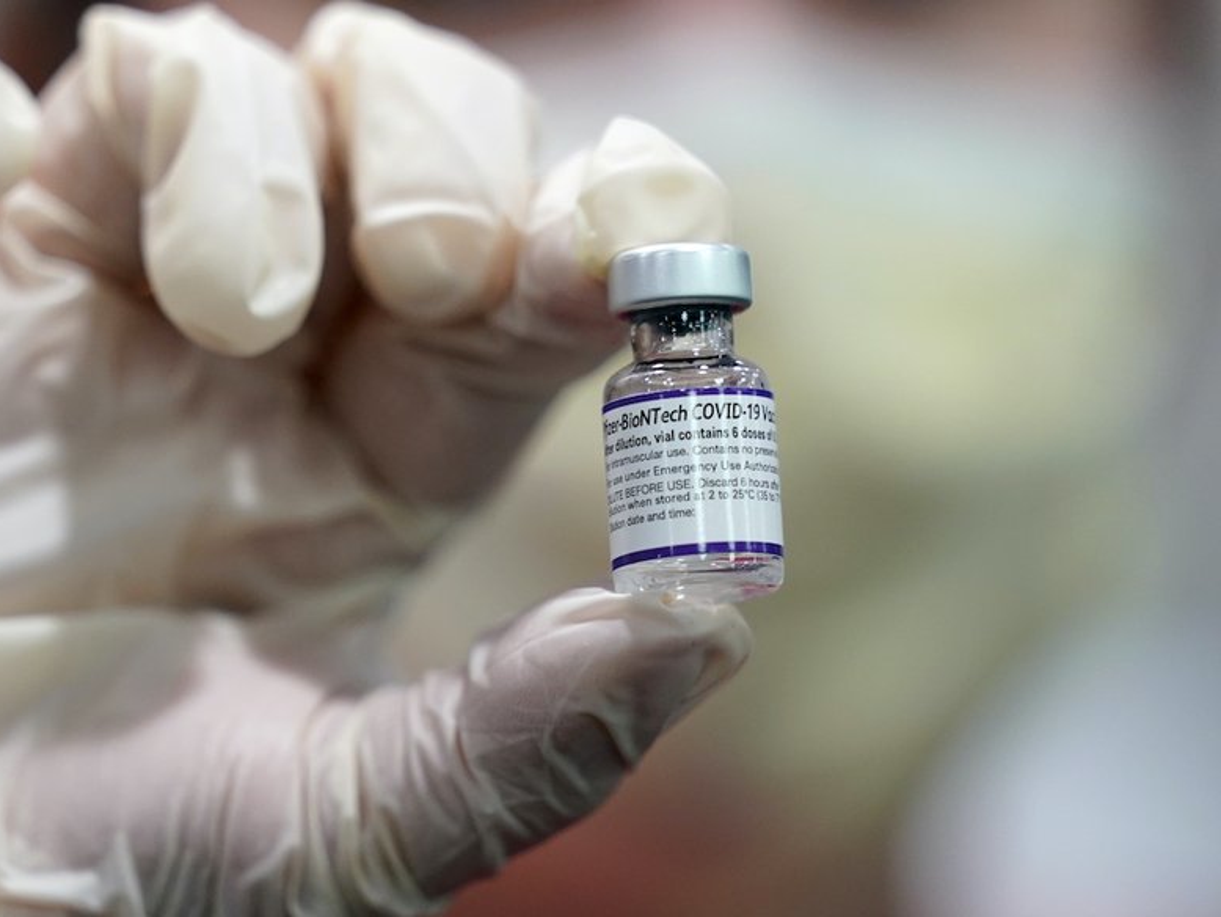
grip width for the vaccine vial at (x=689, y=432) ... 16 millimetres
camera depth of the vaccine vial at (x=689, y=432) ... 183 millimetres
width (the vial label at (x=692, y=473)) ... 17 millimetres
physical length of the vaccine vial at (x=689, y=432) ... 35 millimetres
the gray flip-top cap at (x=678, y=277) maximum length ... 14 millimetres
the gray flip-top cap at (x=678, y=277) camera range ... 188 millimetres
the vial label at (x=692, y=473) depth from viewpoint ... 182 millimetres
